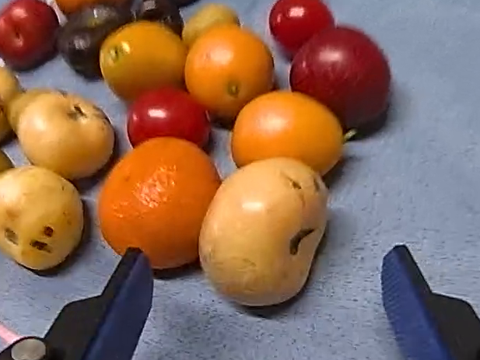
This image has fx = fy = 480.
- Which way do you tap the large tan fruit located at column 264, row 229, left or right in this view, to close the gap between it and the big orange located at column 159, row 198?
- left
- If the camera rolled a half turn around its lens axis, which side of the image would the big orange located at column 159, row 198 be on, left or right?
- right
